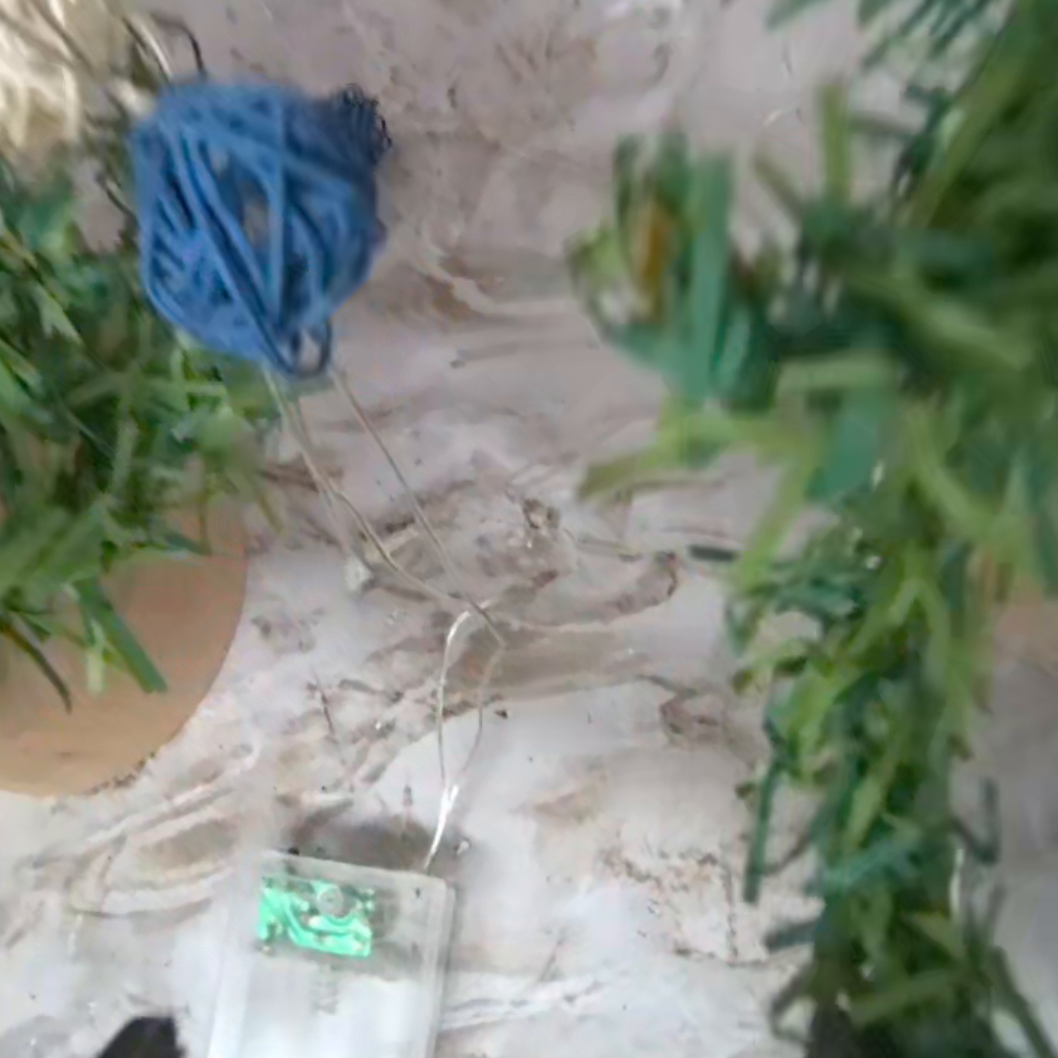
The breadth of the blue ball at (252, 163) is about 29 mm.
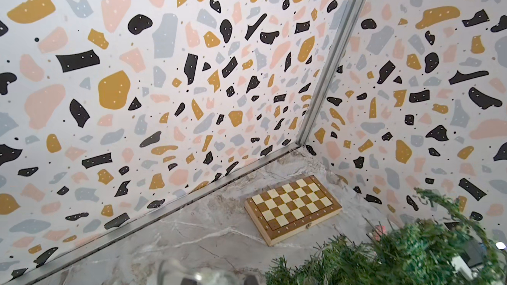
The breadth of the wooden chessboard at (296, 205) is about 123 mm.
